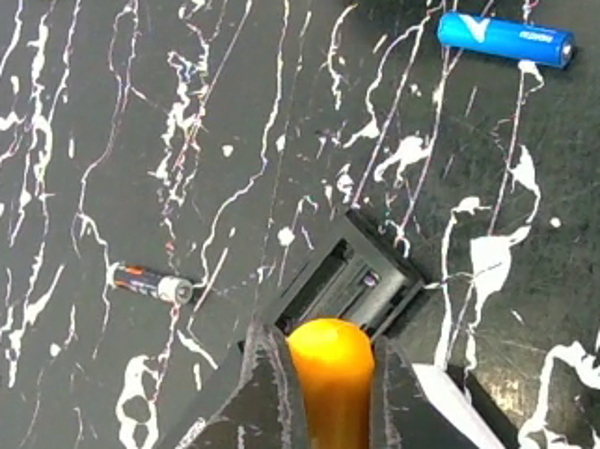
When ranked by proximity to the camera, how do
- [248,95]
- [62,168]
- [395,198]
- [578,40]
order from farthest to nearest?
[62,168] > [248,95] > [395,198] > [578,40]

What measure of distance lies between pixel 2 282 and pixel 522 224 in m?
0.266

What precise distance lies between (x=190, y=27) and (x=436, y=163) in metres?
0.141

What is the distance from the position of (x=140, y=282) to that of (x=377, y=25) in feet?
0.441

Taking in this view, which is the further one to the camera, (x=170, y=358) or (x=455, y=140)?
(x=170, y=358)

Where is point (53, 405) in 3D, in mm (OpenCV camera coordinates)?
(-109, 80, 329)

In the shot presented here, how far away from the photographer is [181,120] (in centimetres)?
31.3

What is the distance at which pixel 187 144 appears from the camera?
0.309 metres

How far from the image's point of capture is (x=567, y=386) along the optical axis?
19.5 centimetres

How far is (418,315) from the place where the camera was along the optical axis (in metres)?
0.228

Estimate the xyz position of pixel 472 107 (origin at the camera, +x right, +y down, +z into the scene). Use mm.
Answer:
(55, -37, 231)

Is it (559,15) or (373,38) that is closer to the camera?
(559,15)

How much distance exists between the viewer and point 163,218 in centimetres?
30.9

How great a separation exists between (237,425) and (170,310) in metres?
0.199

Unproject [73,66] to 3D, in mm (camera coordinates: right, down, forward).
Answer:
(-109, -77, 368)

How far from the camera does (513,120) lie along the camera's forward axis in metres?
0.221

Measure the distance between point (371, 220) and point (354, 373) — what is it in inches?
4.79

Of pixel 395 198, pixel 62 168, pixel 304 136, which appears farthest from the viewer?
pixel 62 168

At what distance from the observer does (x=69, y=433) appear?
0.318m

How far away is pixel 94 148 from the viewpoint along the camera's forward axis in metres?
0.346

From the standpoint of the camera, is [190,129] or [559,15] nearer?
[559,15]

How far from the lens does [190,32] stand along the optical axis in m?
0.321
